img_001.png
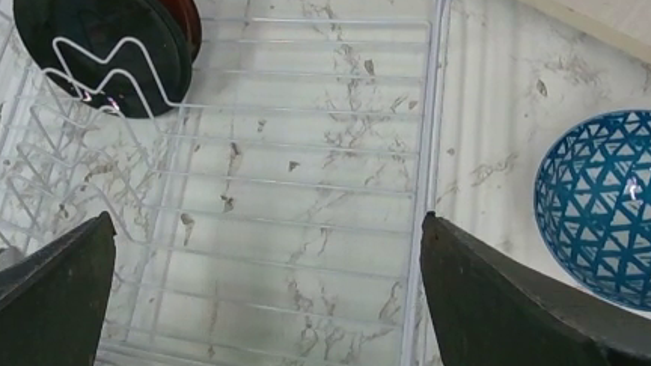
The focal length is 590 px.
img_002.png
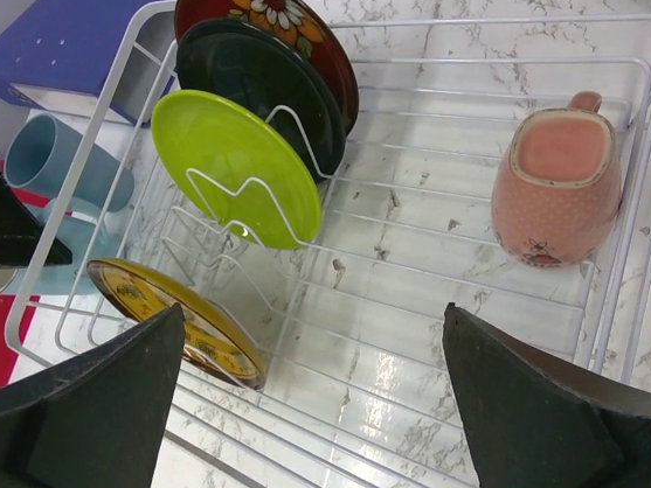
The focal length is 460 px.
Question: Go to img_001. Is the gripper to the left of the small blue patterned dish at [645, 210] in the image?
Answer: yep

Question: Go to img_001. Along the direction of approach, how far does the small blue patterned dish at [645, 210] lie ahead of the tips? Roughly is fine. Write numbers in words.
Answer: one hundred twenty-seven millimetres

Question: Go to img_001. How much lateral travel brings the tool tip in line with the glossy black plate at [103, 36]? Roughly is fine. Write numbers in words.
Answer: one hundred twenty-three millimetres to the left

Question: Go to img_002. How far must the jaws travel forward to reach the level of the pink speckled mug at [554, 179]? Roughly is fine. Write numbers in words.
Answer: eighty-one millimetres

